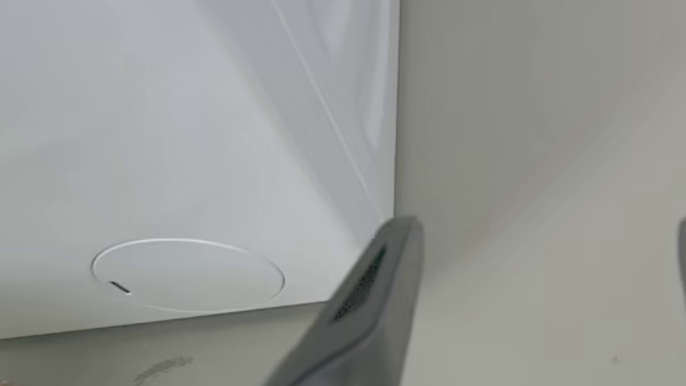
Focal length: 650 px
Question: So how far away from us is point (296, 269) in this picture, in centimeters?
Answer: 45.8 centimeters

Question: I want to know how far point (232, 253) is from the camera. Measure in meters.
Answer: 0.441 meters

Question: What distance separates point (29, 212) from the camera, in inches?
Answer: 16.2 inches

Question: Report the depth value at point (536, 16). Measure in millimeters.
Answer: 656 millimeters

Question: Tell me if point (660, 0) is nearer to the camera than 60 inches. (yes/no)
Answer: yes

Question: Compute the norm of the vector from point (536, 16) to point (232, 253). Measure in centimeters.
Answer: 40.4 centimeters

